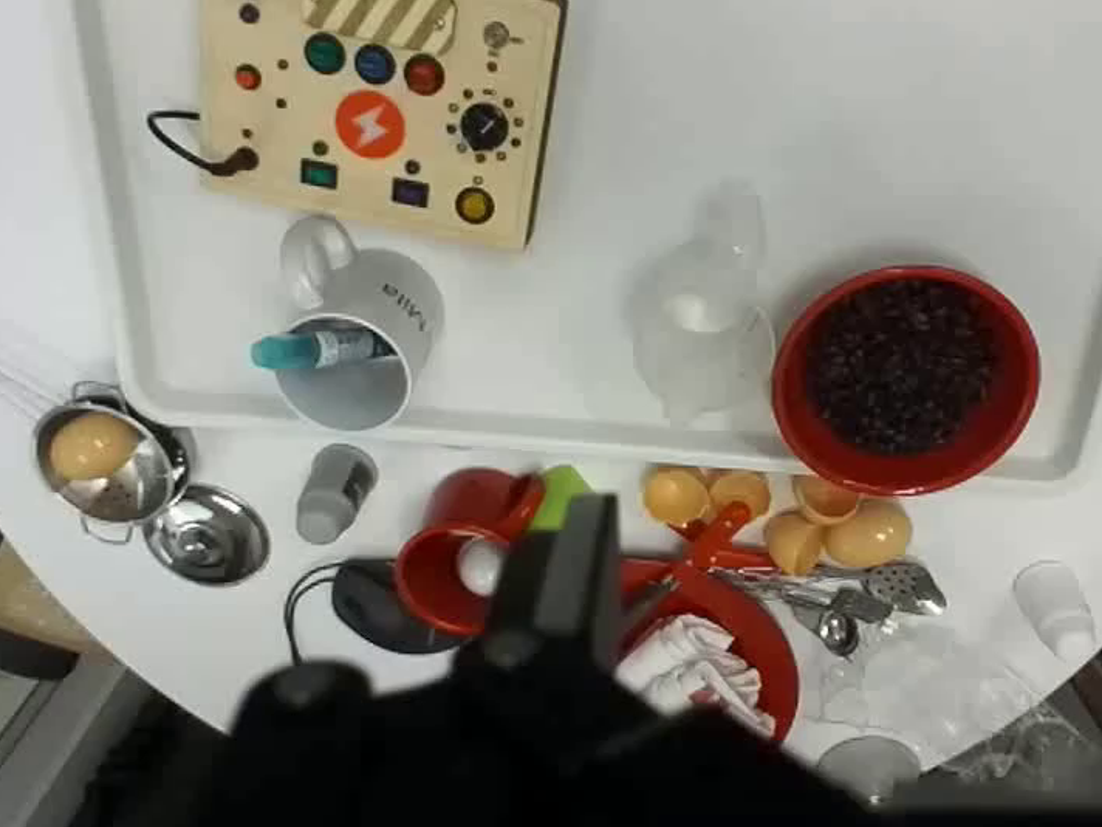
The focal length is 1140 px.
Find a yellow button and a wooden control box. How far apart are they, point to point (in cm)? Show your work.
Yellow button: at (477, 206), depth ~ 67.0 cm
Wooden control box: at (373, 54), depth ~ 63.0 cm
Difference in the image plane ~ 9.1 cm
Depth difference = 67.0 - 63.0 = 4.0 cm
Total distance = sqrt(difference in the image plane**2 + depth difference**2) = sqrt(9.1**2 + 4.0**2) = 9.9 cm
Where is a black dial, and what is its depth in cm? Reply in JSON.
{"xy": [483, 121], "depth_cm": 64.3}
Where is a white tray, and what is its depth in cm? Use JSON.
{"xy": [924, 75], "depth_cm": 65.0}
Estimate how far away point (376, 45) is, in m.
0.628
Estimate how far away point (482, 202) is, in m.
0.669
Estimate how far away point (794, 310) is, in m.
0.723
